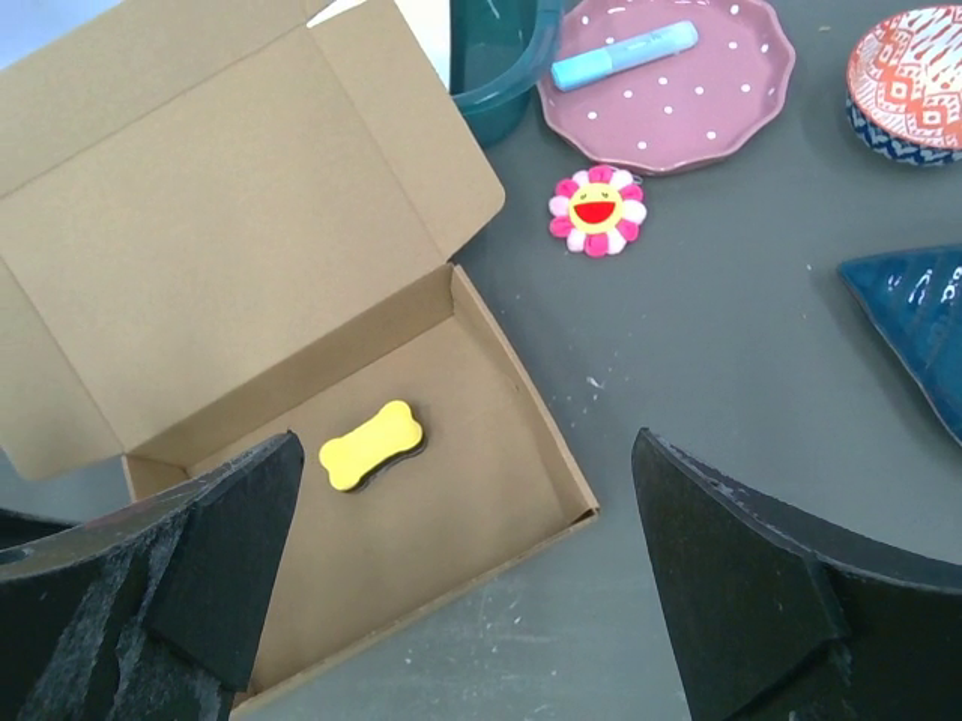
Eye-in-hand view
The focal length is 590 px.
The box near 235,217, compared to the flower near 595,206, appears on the left side in the image.
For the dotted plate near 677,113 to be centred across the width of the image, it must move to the left.
